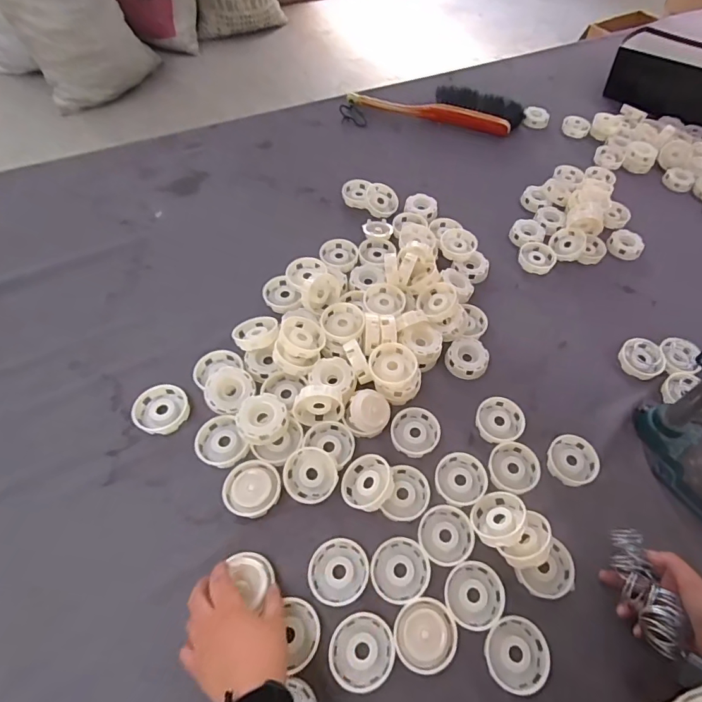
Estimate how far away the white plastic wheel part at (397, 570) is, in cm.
51.7
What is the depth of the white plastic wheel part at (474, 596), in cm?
50.8
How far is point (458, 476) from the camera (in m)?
0.574
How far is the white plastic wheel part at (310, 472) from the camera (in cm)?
56.5
